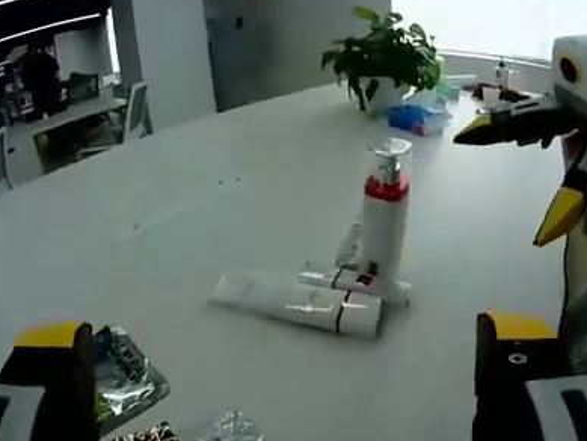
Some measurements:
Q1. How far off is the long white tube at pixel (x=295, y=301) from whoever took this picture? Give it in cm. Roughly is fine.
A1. Around 32 centimeters.

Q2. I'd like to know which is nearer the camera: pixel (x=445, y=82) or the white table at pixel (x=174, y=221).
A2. The white table at pixel (x=174, y=221).

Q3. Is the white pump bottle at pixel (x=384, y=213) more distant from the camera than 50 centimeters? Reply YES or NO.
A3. NO.

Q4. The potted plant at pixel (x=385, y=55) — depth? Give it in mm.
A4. Around 855 millimeters.

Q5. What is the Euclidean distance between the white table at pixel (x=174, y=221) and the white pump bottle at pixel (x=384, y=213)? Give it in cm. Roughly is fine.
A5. Around 36 centimeters.

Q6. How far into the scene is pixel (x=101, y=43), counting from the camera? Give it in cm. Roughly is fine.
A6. Around 414 centimeters.

